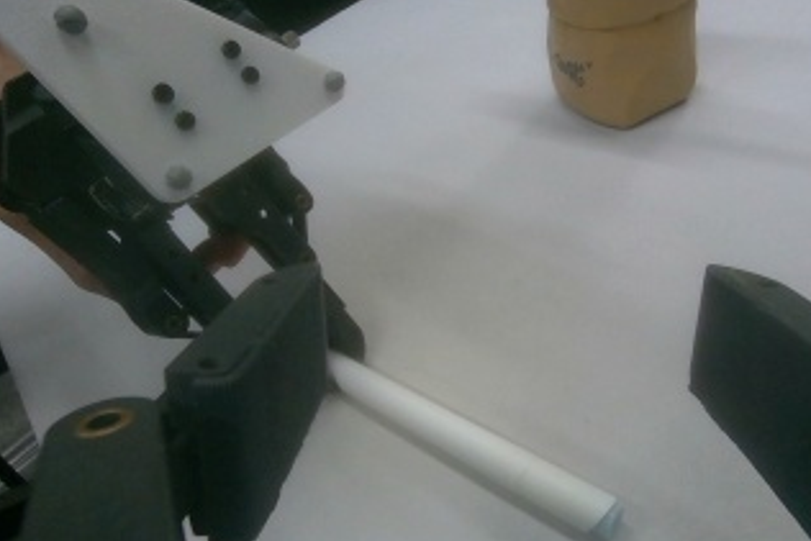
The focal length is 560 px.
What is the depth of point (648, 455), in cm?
17.6
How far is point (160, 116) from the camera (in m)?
0.129
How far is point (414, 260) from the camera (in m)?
0.274
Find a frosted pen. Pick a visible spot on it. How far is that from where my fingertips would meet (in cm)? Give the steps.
Where the fingertips would meet: at (502, 291), depth ≈ 11.2 cm
Frosted pen: at (499, 460), depth ≈ 17.8 cm
Forward = object depth - fingertip depth = 17.8 - 11.2 = 6.6 cm
Right of the fingertips ≈ 0.4 cm
Down from the fingertips ≈ 5.8 cm
Straight-line distance = √(forward² + right² + down²) = √(6.6² + 0.4² + 5.8²) = 8.8 cm
